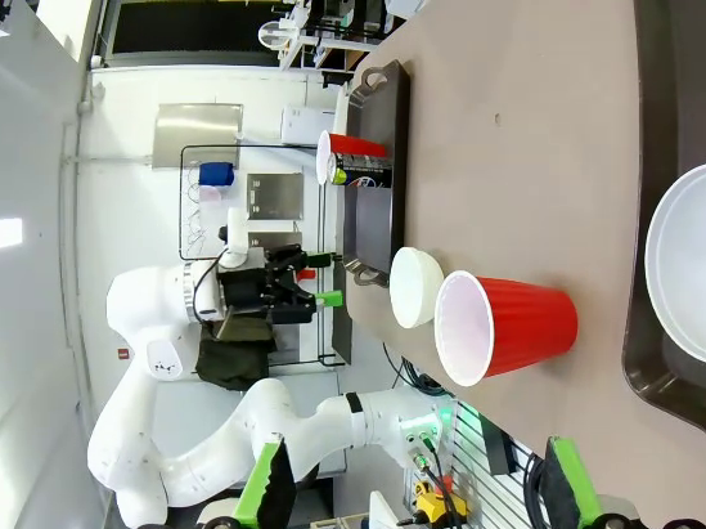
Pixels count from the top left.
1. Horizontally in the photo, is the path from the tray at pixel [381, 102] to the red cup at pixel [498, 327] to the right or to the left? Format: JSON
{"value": "right"}
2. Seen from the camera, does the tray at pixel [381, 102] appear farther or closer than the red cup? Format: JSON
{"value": "farther"}
